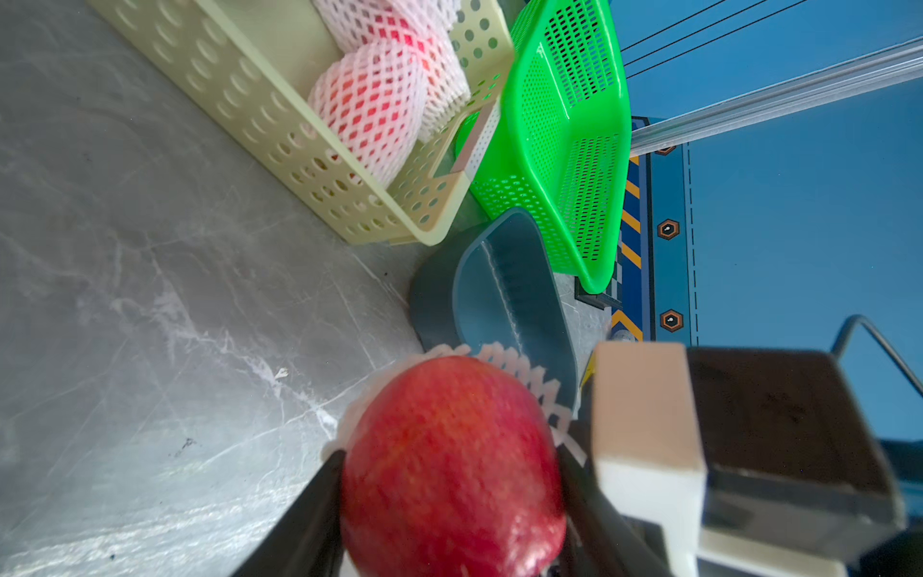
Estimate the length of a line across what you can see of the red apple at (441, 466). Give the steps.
Physical size ≈ 5.4 cm
Edges: (343, 466), (557, 466)
Size in pixels = 557 − 343 = 214 px
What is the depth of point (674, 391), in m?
0.075
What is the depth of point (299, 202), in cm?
21.6
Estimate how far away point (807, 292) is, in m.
0.587
